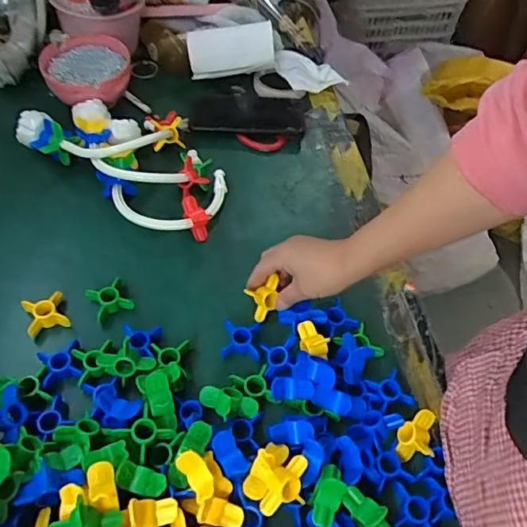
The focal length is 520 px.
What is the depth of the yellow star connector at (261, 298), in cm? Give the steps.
Edge pixels: (246, 288), (259, 323)
Real span ≈ 4.0 cm
Apparent span = √((259 - 246)² + (323 - 288)²) = 37 px
Distance = focal length · real span / apparent span = 520 · 4.0 / 37 = 56.2 cm
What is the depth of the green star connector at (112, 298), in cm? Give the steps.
Edge pixels: (97, 320), (134, 303)
Real span ≈ 4.4 cm
Apparent span = √((134 - 97)² + (320 - 303)²) = 41 px
Distance = focal length · real span / apparent span = 520 · 4.4 / 41 = 55.8 cm
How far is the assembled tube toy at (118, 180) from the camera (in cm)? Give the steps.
Edge pixels: (24, 110), (206, 239)
Real span ≈ 27.6 cm
Apparent span = √((206 - 24)² + (239 - 110)²) = 223 px
Distance = focal length · real span / apparent span = 520 · 27.6 / 223 = 64.4 cm
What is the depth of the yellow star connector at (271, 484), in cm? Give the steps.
Edge pixels: (270, 442), (270, 517)
Real span ≈ 6.4 cm
Apparent span = 517 - 442 = 75 px
Distance = focal length · real span / apparent span = 520 · 6.4 / 75 = 44.4 cm
